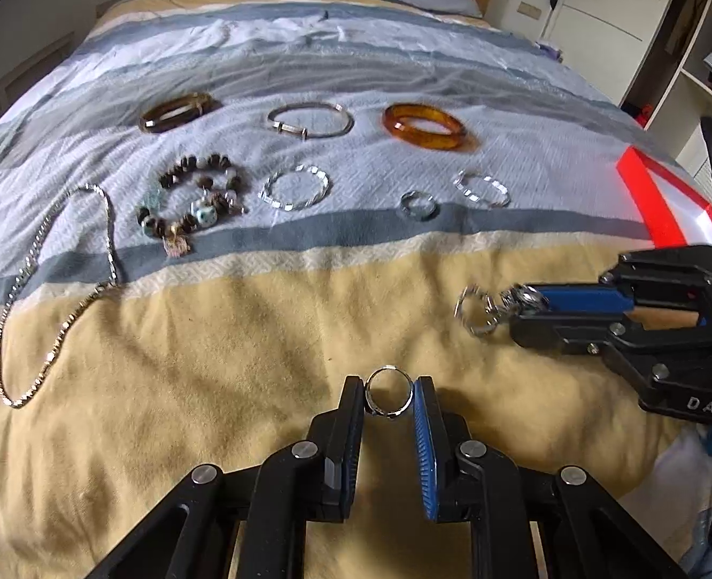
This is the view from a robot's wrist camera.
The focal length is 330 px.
> What depth would a depth sensor at the camera report for pixel <240, 266>?
A. 10 centimetres
B. 15 centimetres
B
> Say the depth of pixel <208, 300>.
A. 45 centimetres
B. 8 centimetres
C. 25 centimetres
D. 14 centimetres
D
> Which is closer to the camera if you compare pixel <417, 127> and pixel <623, 126>?
A. pixel <417, 127>
B. pixel <623, 126>
A
> What's the distance to pixel <236, 345> from the camera position?
A. 132 centimetres
B. 61 centimetres
C. 13 centimetres
D. 28 centimetres
C
> Quick one: depth of pixel <573, 93>?
A. 102 centimetres
B. 195 centimetres
C. 54 centimetres
D. 371 centimetres
C
